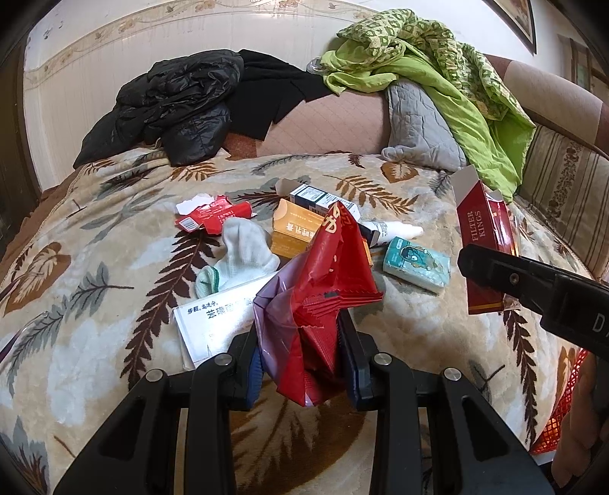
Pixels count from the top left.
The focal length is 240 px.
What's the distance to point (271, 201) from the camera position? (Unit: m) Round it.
~0.35 m
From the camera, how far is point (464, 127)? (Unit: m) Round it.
~0.51 m
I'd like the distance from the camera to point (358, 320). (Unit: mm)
~193 mm
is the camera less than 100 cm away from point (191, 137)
Yep
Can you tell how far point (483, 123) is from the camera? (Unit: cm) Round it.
~50 cm
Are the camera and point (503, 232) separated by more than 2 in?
Yep
